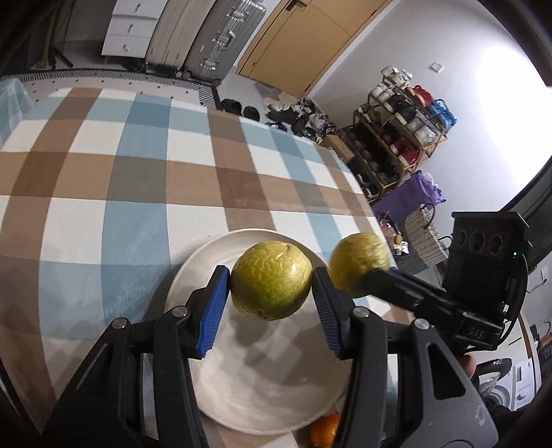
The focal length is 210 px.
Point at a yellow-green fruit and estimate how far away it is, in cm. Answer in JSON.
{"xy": [270, 281], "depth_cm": 10.9}
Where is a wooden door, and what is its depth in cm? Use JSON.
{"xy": [303, 38], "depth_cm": 183.8}
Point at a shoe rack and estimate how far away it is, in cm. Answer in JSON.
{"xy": [403, 138], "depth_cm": 143.1}
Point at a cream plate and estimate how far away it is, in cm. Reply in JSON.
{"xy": [262, 386], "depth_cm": 16.7}
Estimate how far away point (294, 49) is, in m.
1.96
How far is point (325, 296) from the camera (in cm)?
9.1
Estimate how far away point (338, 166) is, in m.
0.57
